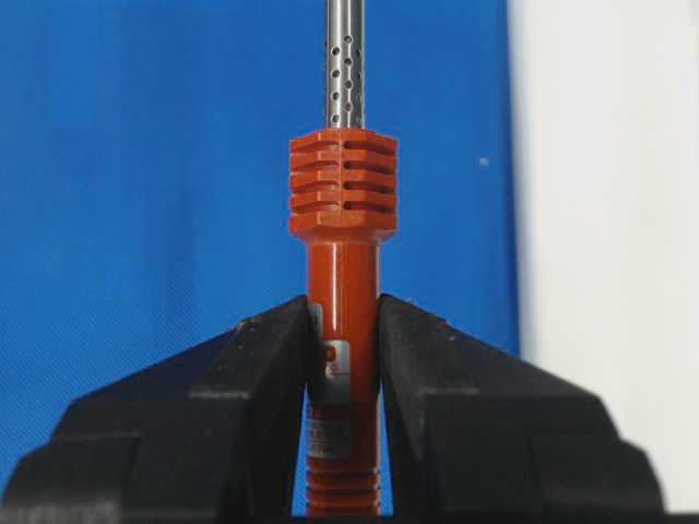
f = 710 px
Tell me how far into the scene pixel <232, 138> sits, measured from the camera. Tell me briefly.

The estimated depth of pixel <232, 138> from the camera is 27.1 cm.

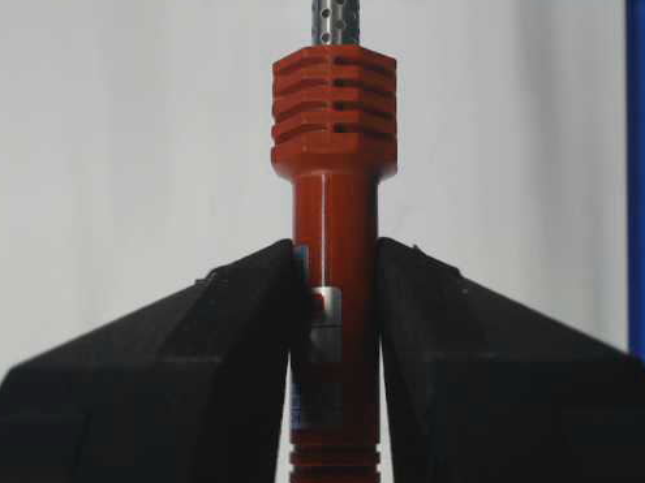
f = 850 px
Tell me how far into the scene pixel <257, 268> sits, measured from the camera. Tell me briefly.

The estimated depth of pixel <257, 268> from the camera is 13.1 cm.

